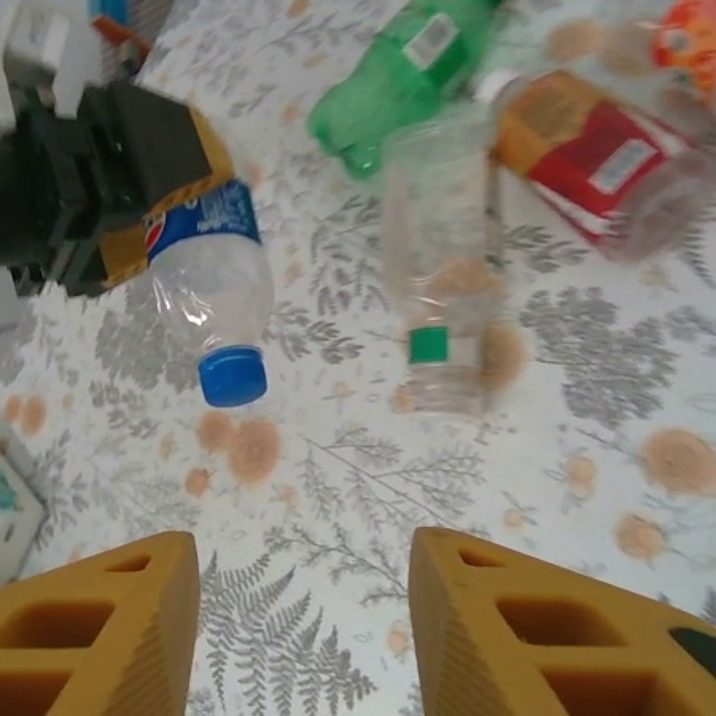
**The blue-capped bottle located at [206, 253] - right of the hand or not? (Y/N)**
N

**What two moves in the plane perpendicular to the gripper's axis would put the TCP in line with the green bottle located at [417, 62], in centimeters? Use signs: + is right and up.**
6.9, 5.2

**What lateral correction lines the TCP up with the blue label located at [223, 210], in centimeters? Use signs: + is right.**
-3.8

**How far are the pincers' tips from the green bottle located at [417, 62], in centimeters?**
34.7

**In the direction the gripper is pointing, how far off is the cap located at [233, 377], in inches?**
6.9

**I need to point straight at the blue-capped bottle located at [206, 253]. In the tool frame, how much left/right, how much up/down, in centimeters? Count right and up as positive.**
-4.5, -2.5

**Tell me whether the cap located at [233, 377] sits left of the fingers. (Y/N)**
Y

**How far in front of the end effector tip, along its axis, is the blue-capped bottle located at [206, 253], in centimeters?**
21.2

